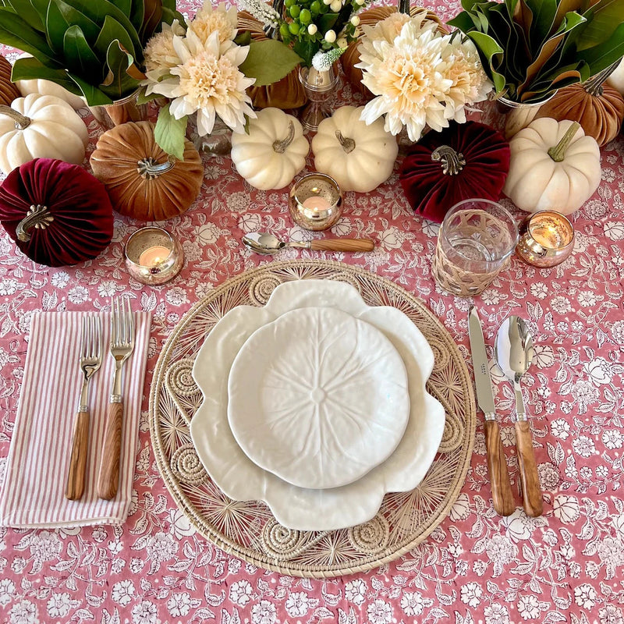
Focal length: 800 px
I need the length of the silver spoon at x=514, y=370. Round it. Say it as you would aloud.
nine inches
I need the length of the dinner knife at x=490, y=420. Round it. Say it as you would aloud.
nine inches
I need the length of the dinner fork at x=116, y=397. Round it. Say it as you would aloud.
nine inches
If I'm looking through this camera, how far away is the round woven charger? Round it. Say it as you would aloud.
thirty-four inches
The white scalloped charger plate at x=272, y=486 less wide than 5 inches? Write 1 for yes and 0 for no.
0
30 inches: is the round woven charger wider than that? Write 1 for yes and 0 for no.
0
